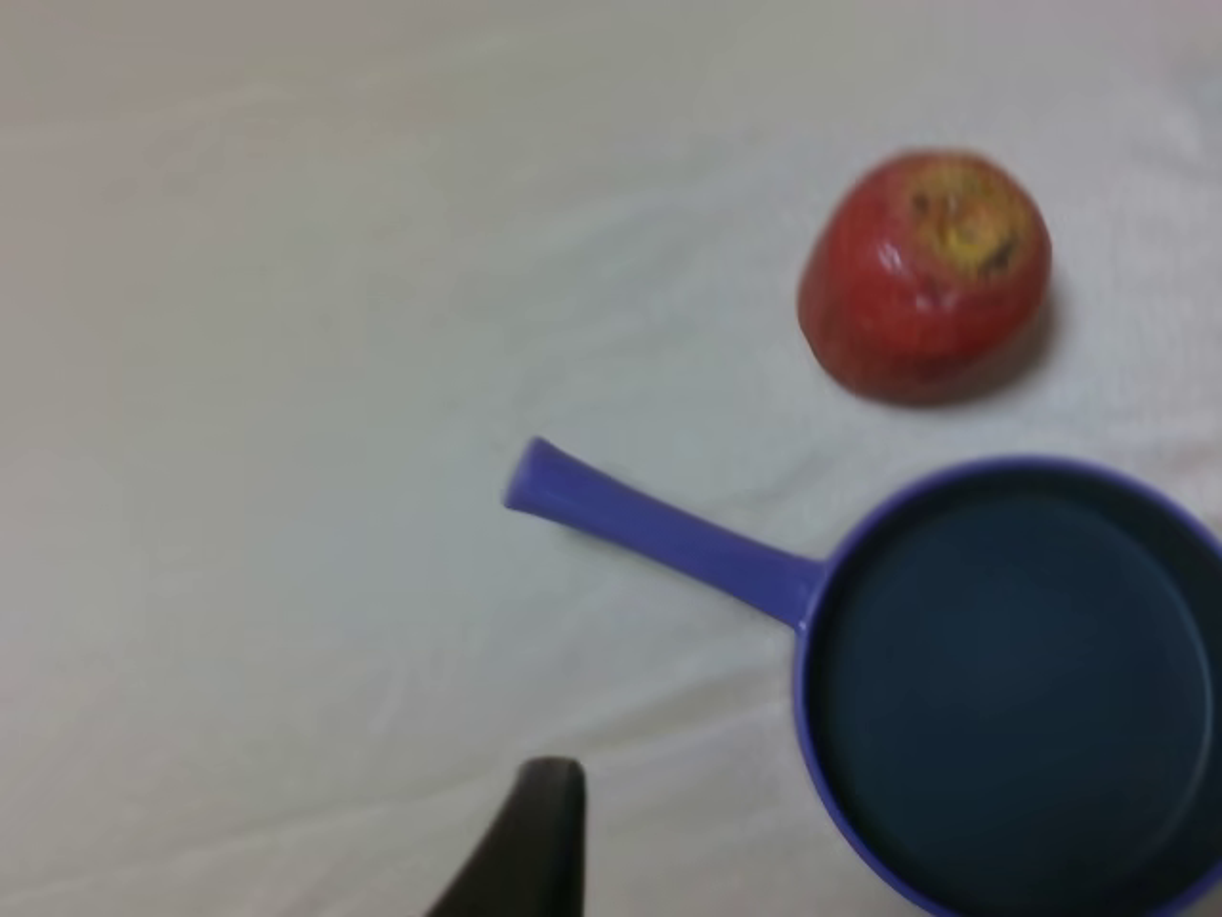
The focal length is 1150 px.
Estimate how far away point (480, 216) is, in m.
0.41
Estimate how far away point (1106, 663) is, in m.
0.37
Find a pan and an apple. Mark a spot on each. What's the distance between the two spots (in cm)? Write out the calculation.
Pan: pixel (1012, 709), depth ≈ 37.3 cm
Apple: pixel (927, 277), depth ≈ 33.6 cm
Gap in the image plane ≈ 13.7 cm
Depth gap = 37.3 - 33.6 = 3.7 cm
Distance = sqrt(gap in the image plane^2 + depth gap^2) = sqrt(13.7^2 + 3.7^2) = 14.2 cm
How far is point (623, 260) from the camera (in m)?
0.41
